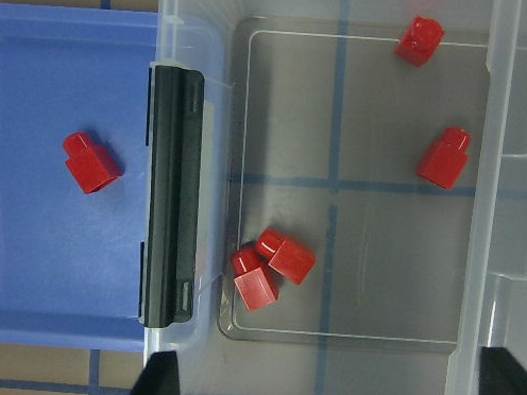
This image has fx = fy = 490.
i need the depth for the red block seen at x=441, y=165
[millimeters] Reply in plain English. The range from the camera to the red block seen at x=441, y=165 is 449 mm.
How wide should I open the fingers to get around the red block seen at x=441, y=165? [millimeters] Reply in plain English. The red block seen at x=441, y=165 has a width of 34 mm.
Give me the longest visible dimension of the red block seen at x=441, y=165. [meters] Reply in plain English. The longest side of the red block seen at x=441, y=165 is approximately 0.057 m.
